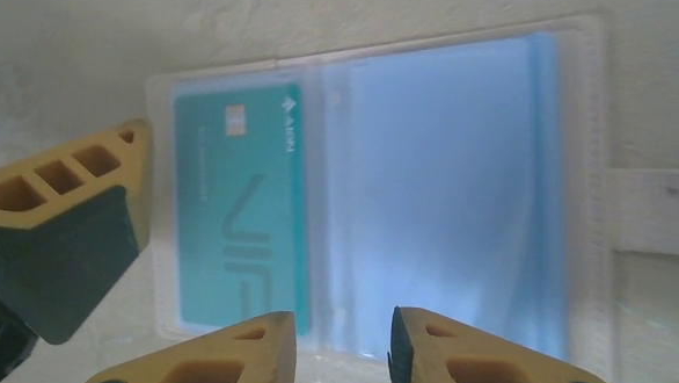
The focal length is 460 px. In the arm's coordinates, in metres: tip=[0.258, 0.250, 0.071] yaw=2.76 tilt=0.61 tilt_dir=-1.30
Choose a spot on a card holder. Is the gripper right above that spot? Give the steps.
Card holder: pixel (439, 202)
Where the gripper would land: (413, 276)
Gap right in the picture ≈ 0.008 m
Gap up in the picture ≈ 0.024 m
Picture right, in the arm's axes = (cos(yaw), sin(yaw)) = (cos(2.76), sin(2.76)) = (-0.928, 0.372)
Picture up, in the arm's axes = (-sin(yaw), cos(yaw)) = (-0.372, -0.928)
Move = gap right * picture right + gap up * picture up = 0.008 * (-0.928, 0.372) + 0.024 * (-0.372, -0.928) = (-0.016, -0.019) m
Goal = tip + move = (0.258, 0.250) + (-0.016, -0.019) = (0.242, 0.231) m
Length of the move = sqrt((-0.016)^2 + (-0.019)^2) = 0.025 m
Lined up (within 0.02 m)? 0.025 >= 0.02, so no
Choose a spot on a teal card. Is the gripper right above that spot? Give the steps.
Teal card: pixel (240, 210)
Where the gripper would land: (413, 276)
Gap right in the picture ≈ -0.065 m
Gap up in the picture ≈ 0.018 m
Picture right, in the arm's axes = (cos(yaw), sin(yaw)) = (cos(2.76), sin(2.76)) = (-0.928, 0.372)
Picture up, in the arm's axes = (-sin(yaw), cos(yaw)) = (-0.372, -0.928)
Move = gap right * picture right + gap up * picture up = -0.065 * (-0.928, 0.372) + 0.018 * (-0.372, -0.928) = (0.054, -0.041) m
Goal = tip + move = (0.258, 0.250) + (0.054, -0.041) = (0.312, 0.209) m
Length of the move = sqrt(0.054^2 + (-0.041)^2) = 0.068 m
Lined up (within 0.02 m)? 0.068 >= 0.02, so no
